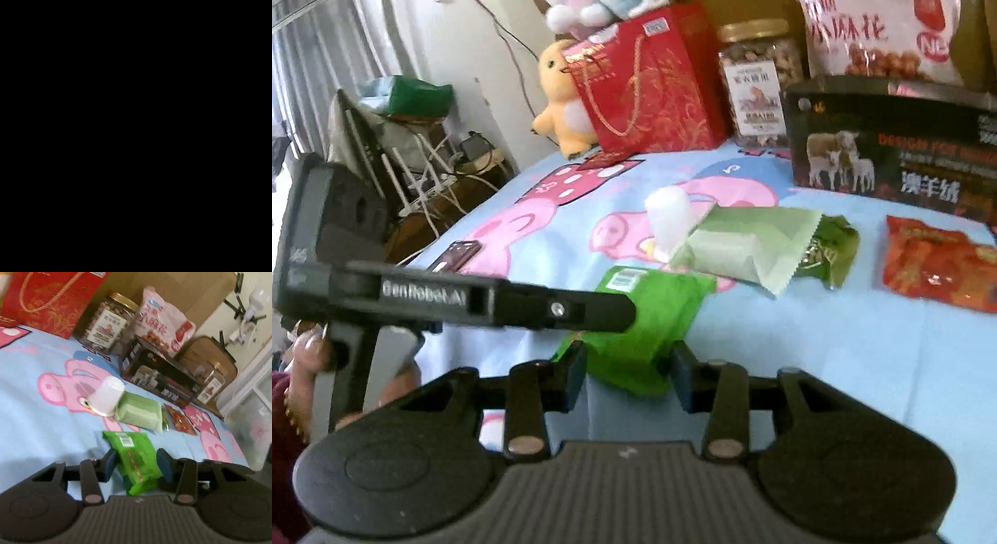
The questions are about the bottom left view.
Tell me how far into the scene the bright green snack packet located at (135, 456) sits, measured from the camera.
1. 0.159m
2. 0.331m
1
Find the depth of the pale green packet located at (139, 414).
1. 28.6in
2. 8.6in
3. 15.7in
2
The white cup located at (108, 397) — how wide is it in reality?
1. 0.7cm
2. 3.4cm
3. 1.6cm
2
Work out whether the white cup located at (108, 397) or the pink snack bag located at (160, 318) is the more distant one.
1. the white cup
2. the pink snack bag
2
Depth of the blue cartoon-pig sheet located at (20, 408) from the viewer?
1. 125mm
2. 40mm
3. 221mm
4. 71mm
1
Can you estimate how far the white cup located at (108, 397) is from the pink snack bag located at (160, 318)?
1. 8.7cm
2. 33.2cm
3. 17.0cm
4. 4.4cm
2
